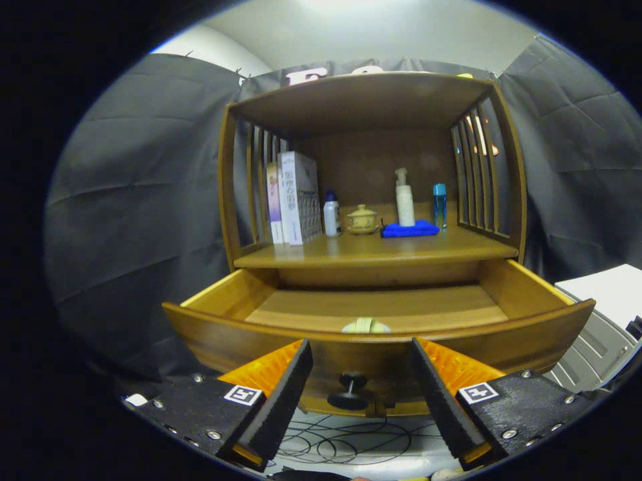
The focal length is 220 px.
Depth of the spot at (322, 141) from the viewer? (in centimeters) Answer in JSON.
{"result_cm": 65.0}
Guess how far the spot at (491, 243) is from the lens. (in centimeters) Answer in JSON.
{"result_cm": 32.4}
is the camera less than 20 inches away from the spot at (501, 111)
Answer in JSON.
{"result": true}
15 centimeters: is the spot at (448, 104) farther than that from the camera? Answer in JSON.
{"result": true}
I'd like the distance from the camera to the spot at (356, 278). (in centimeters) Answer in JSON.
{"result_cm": 47.1}
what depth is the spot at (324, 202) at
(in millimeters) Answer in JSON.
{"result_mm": 681}
